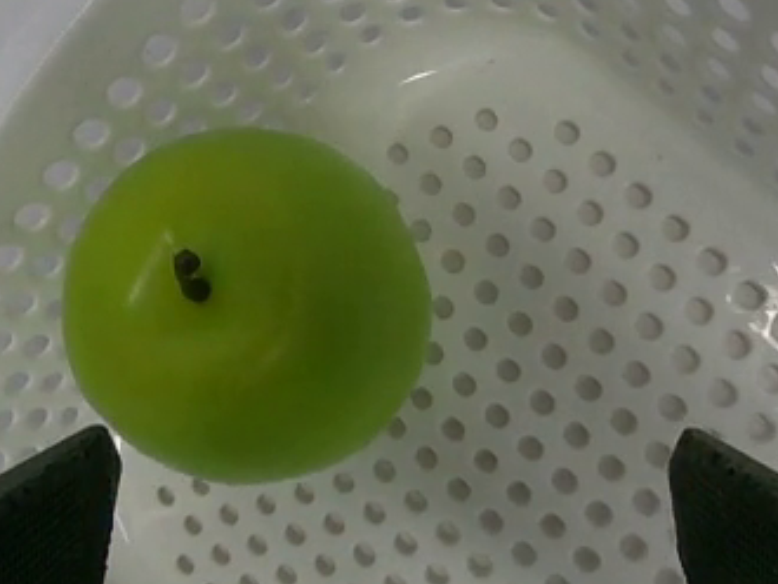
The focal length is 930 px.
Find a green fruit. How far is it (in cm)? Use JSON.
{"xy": [248, 290], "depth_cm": 18.6}
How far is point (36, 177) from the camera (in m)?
0.200
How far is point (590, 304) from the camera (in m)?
0.231
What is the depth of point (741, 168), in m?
0.213
